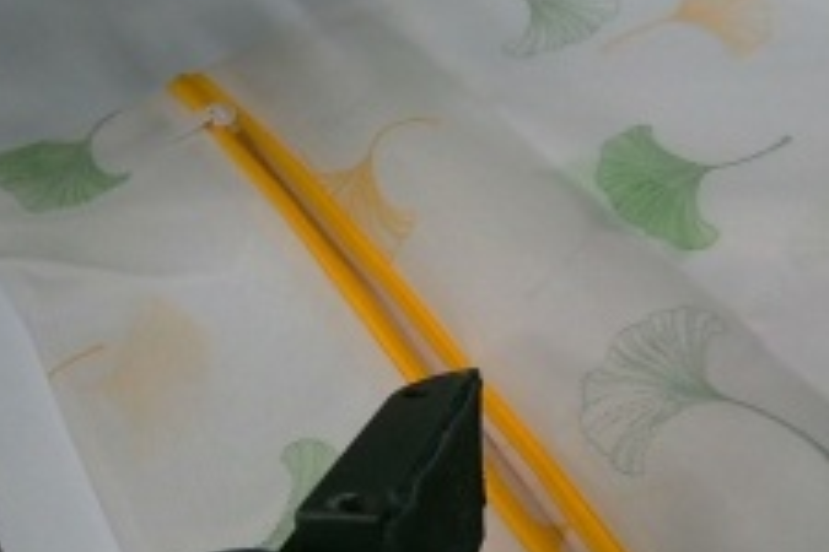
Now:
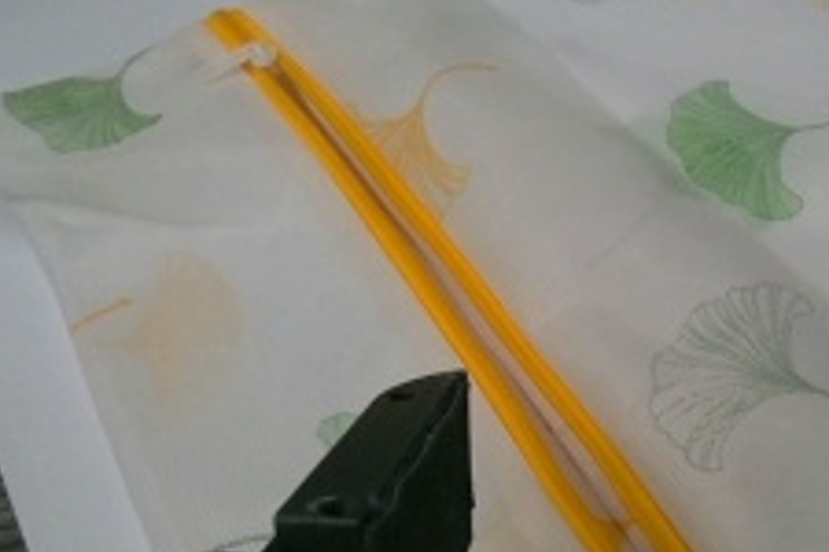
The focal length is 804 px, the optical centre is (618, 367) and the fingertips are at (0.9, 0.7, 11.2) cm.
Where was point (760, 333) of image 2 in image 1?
[679, 350]
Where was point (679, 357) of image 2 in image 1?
[606, 375]
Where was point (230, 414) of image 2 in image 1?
[200, 446]
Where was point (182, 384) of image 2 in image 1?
[155, 421]
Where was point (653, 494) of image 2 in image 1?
[587, 500]
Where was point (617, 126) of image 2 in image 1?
[550, 170]
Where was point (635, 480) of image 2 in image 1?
[570, 487]
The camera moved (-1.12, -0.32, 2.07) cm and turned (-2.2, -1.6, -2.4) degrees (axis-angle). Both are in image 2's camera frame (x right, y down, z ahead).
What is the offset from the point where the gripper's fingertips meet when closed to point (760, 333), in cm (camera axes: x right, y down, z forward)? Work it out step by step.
Same point in image 1: (679, 350)
Lens distortion: small
Corrected for the turn = (679, 350) rotated by (2.2, 1.6, 2.4) degrees = (703, 322)
Shift in x = 703 - 760 = -57 px
Pixels from centre = 703 - 618 = 85 px
Depth = (focal length * move right - pixels from centre * move ahead) / shift = (804 * (-1.12) - 85 * 2.07) / (-57) = (-900.48 - 175.95) / (-57) = -1076.43 / (-57) = 18.9 cm
Right of the camera = (x - centre x) * depth / focal length = (760 - 618) * 18.9 / 804 = 3.3 cm
Down from the camera = (y - centre y) * depth / focal length = (333 - 367) * 18.9 / 804 = -0.8 cm
From the fingertips = (right, down, depth) - fingertips = (3.3, -0.8, 18.9) - (0.9, 0.7, 11.2) = (2.4, -1.5, 7.7) cm
Is that point where the fingertips would close? no
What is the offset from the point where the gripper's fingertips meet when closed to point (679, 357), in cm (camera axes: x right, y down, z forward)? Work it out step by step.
Same point in image 1: (606, 375)
Lens distortion: small
Corrected for the turn = (606, 375) rotated by (2.2, 1.6, 2.4) degrees = (629, 344)
Shift in x = 629 - 679 = -50 px
Pixels from centre = 629 - 618 = 11 px
Depth = (focal length * move right - pixels from centre * move ahead) / shift = (804 * (-1.12) - 11 * 2.07) / (-50) = (-900.48 - 22.77) / (-50) = -923.25 / (-50) = 18.5 cm
Right of the camera = (x - centre x) * depth / focal length = (679 - 618) * 18.5 / 804 = 1.4 cm
Down from the camera = (y - centre y) * depth / focal length = (357 - 367) * 18.5 / 804 = -0.2 cm
From the fingertips = (right, down, depth) - fingertips = (1.4, -0.2, 18.5) - (0.9, 0.7, 11.2) = (0.5, -0.9, 7.3) cm
Is that point where the fingertips would close? no
